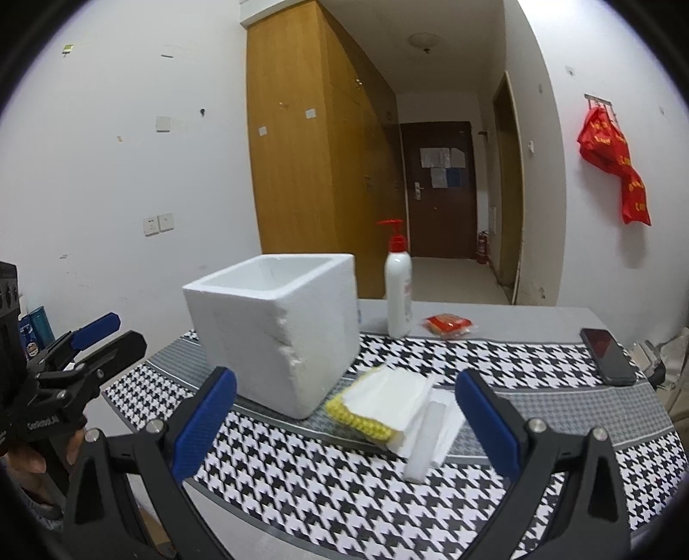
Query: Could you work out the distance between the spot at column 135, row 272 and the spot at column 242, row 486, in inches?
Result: Approximately 45.1 inches.
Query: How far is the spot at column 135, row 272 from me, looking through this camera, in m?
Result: Around 0.915 meters.
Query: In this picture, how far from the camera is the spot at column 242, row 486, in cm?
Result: Roughly 19.8 centimeters from the viewpoint.
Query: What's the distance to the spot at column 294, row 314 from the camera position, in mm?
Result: Roughly 254 millimeters from the viewpoint.
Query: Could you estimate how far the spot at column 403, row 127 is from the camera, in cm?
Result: The spot at column 403, row 127 sits about 323.6 centimeters away.
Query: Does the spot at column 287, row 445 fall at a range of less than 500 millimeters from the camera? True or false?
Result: true
